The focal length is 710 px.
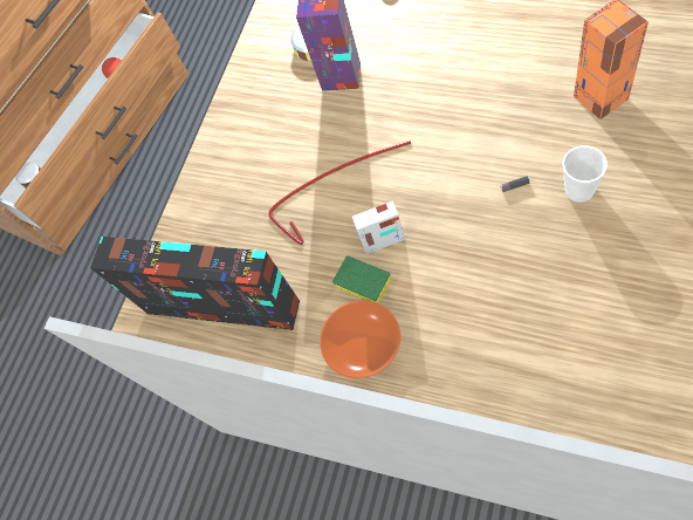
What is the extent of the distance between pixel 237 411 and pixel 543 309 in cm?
63.3

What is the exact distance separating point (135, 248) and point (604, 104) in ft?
2.73

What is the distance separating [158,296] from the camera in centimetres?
118.2

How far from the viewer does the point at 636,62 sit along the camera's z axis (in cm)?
118.8

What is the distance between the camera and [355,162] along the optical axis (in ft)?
4.38

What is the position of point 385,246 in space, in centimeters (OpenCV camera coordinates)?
(6.9, -2.4, 124.9)

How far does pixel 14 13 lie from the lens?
1.53 m

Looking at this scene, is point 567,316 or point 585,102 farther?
point 585,102

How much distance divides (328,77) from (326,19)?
15.7 centimetres

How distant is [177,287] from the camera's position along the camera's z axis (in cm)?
112.1

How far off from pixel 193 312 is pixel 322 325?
0.22m

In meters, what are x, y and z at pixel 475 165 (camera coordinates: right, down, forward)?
(0.236, -0.172, 1.286)

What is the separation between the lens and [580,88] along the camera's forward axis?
1271 mm

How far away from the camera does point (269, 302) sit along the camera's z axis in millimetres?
1106

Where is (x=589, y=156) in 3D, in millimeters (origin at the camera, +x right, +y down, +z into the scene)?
(409, -175, 1177)

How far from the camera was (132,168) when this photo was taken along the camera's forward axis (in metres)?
2.26

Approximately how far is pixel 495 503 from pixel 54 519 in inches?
43.15

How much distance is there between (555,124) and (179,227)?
725 millimetres

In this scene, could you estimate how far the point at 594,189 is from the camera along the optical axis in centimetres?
117.2
